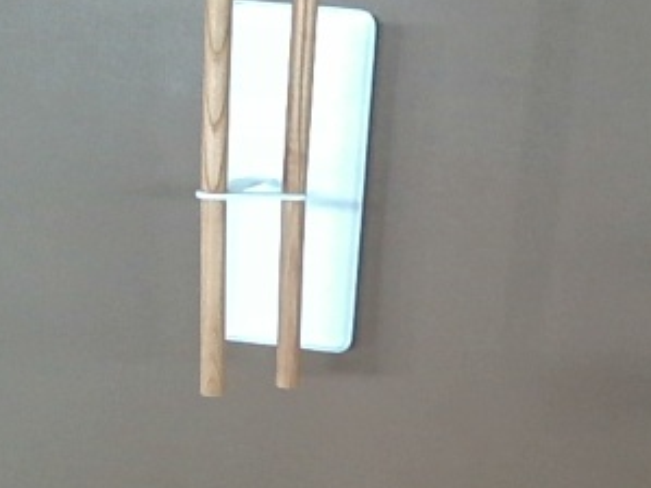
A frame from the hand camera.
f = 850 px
Is the camera more than 0.3 metres away from the spot at (649, 212)? (yes/no) Yes
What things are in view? Wooden rods, a white rectangular object, a thin white bar
In this picture, how far from the camera is the point at (284, 203)? (in meters) 0.516
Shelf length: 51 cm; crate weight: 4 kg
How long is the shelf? 51 cm
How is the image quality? Slightly soft and low resolution
distance camera the spot at (416, 175)
(in meters) 0.598
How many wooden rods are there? There are two wooden rods.
